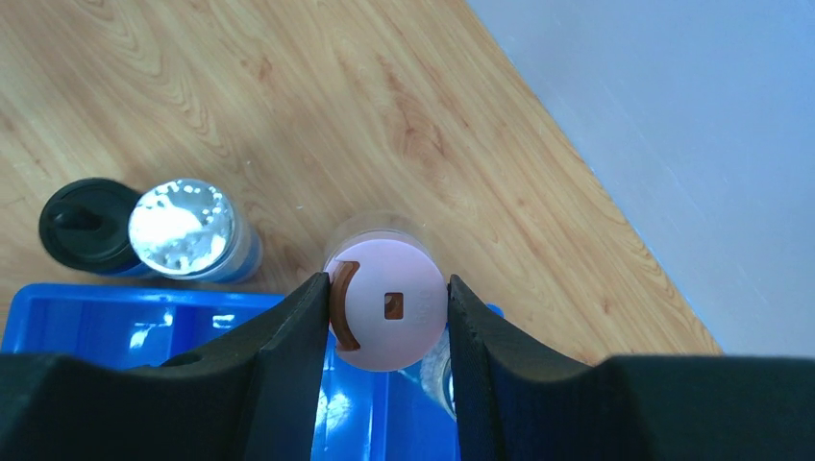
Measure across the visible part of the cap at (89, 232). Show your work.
Physical size ~ 5.9 cm
Opposite edges: (89, 179), (89, 271)
Size in pixels = 271 - 179 = 92 px
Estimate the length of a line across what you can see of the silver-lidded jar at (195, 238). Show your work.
Physical size ~ 5.8 cm
Opposite edges: (192, 279), (200, 180)
Size in pixels = sqrt((200 - 192)**2 + (279 - 180)**2) = 99 px
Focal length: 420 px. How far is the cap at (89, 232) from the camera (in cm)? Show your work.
Distance = focal length * physical size / size in pixels = 420 * 5.9 / 92 = 26.9 cm
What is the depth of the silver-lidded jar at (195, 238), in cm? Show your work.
Distance = focal length * physical size / size in pixels = 420 * 5.8 / 99 = 24.6 cm
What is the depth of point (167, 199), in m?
0.236
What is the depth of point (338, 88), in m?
0.427
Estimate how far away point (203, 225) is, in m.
0.238
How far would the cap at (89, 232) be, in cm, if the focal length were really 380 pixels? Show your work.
Distance = focal length * physical size / size in pixels = 380 * 5.9 / 92 = 24.4 cm
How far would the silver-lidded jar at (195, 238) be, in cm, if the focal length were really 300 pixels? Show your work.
Distance = focal length * physical size / size in pixels = 300 * 5.8 / 99 = 17.6 cm
